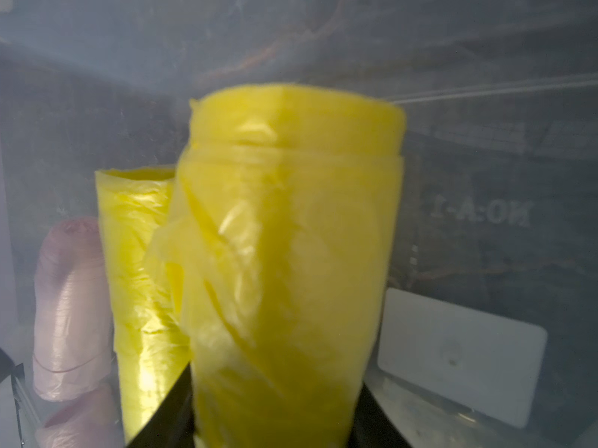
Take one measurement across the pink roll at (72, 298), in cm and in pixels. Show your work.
Actual span ≈ 13.8 cm
Endpoints: (72, 218), (72, 399)
Span in the image = 399 - 218 = 181 px
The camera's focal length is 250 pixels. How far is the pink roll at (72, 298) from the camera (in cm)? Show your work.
Distance = focal length × actual span / span in the image = 250 × 13.8 / 181 = 19.1 cm
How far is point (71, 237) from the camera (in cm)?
16.5
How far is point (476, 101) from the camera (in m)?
0.07
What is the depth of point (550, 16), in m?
0.06
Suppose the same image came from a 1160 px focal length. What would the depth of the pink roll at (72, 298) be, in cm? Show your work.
Distance = focal length × actual span / span in the image = 1160 × 13.8 / 181 = 88.4 cm
